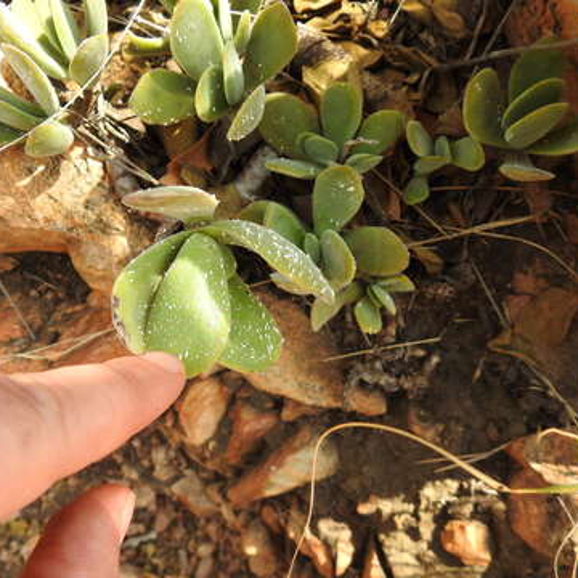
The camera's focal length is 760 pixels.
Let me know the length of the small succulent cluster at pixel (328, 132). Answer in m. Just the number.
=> 0.037
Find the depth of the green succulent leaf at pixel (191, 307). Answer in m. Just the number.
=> 0.162
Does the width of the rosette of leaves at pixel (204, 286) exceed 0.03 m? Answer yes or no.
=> Yes.
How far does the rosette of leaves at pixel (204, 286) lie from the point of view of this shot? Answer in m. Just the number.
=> 0.166
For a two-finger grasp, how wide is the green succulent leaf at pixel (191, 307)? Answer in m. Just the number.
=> 0.017
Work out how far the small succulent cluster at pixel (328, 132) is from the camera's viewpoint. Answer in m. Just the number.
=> 0.196
